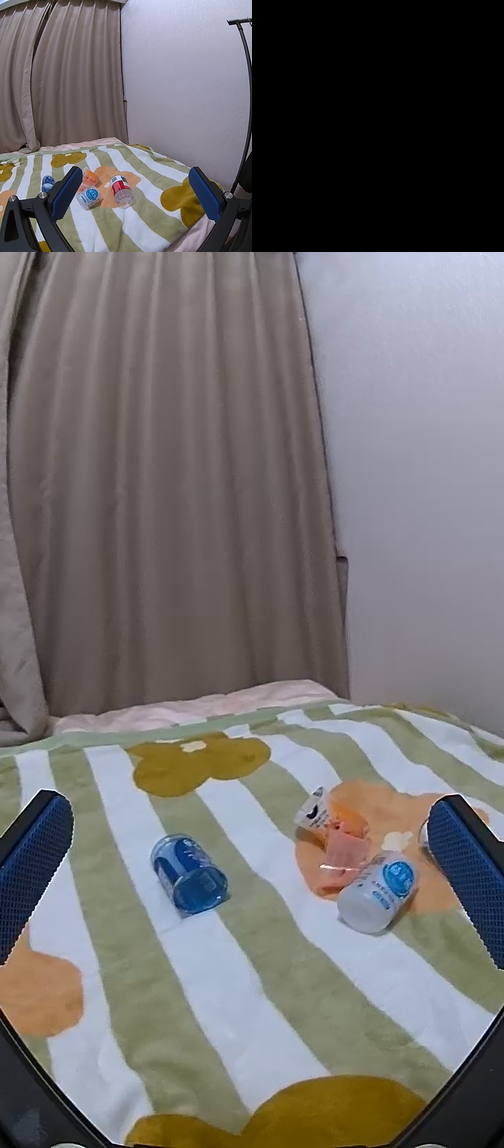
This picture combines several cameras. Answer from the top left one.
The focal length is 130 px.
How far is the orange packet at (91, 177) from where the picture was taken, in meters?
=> Approximately 0.466 meters
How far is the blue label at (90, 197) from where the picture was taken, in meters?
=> Approximately 0.340 meters
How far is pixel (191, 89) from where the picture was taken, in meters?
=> Approximately 0.644 meters
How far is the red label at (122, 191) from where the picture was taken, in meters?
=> Approximately 0.355 meters
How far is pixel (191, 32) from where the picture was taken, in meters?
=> Approximately 0.539 meters
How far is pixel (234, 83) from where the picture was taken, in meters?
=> Approximately 0.403 meters
